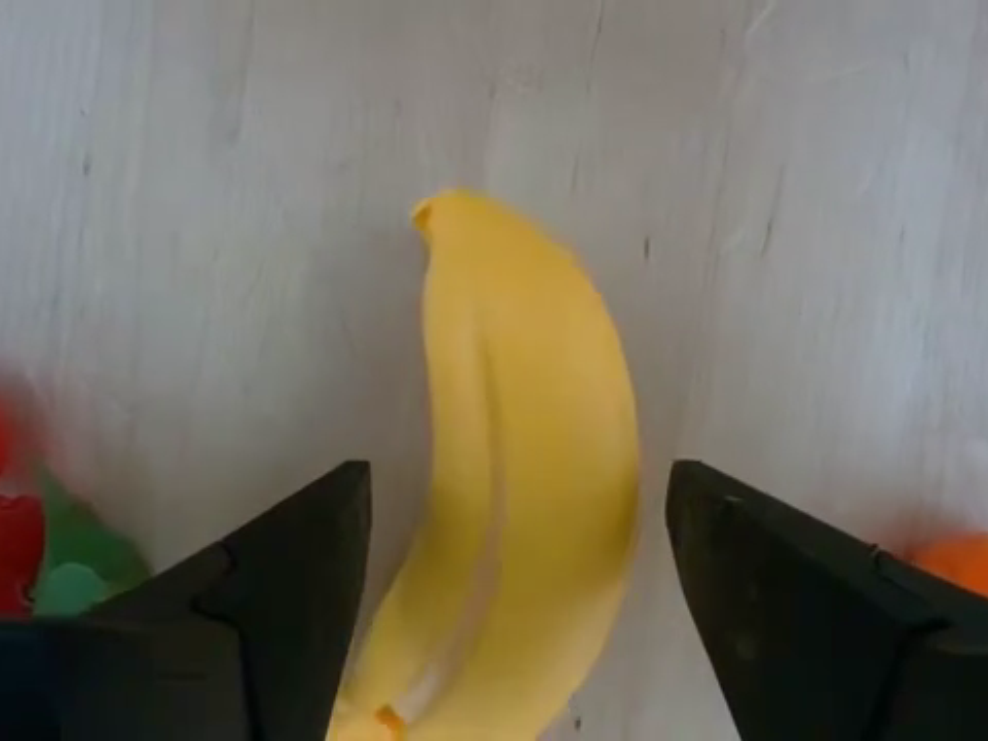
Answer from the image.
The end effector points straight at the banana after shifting 0.1in to the left and 0.4in down.
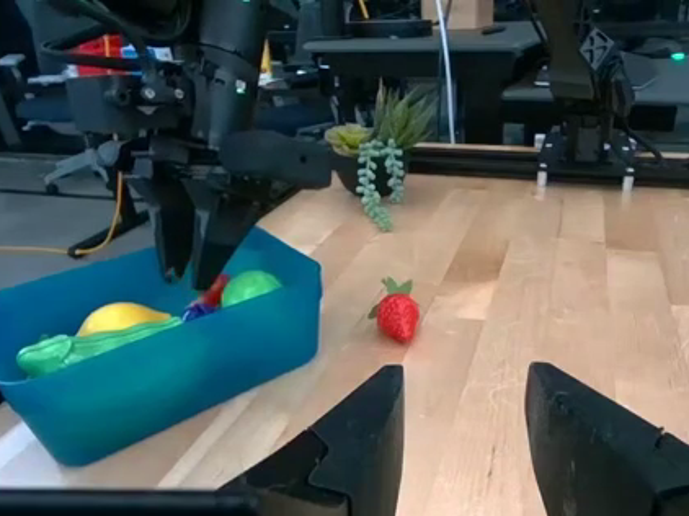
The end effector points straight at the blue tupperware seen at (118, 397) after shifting 6.7in to the left and 3.6in down.
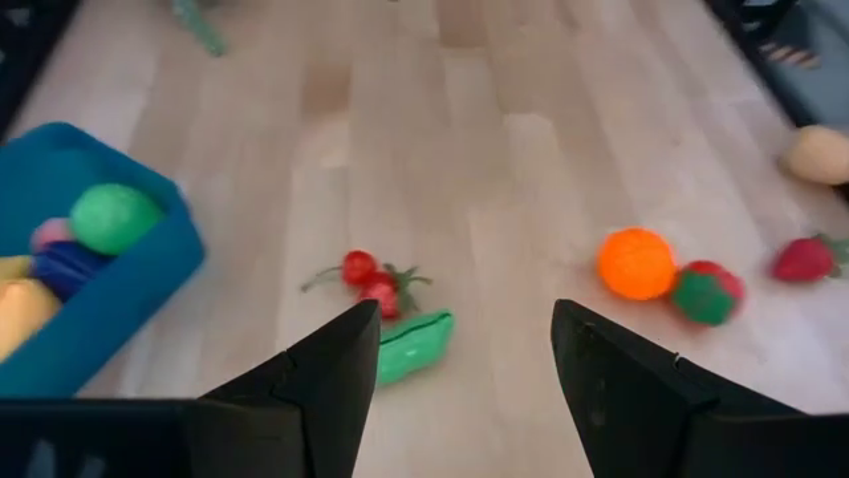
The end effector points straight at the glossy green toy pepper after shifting 0.7in to the left and 3.3in down.
